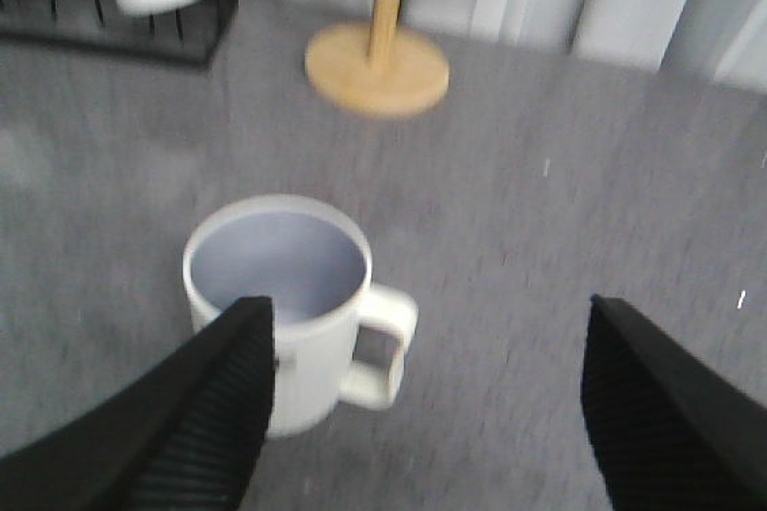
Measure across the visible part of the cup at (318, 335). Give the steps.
Actual span ~ 13.6 cm
Opposite edges: (228, 206), (369, 409)
Span in pixels = sqrt((369 - 228)**2 + (409 - 206)**2) = 247 px
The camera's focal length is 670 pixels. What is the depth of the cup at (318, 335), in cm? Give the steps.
Distance = focal length * actual span / span in pixels = 670 * 13.6 / 247 = 36.9 cm
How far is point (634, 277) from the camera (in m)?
0.472
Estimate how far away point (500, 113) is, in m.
0.597
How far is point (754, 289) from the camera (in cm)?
48.5
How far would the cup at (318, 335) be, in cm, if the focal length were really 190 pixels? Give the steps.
Distance = focal length * actual span / span in pixels = 190 * 13.6 / 247 = 10.5 cm
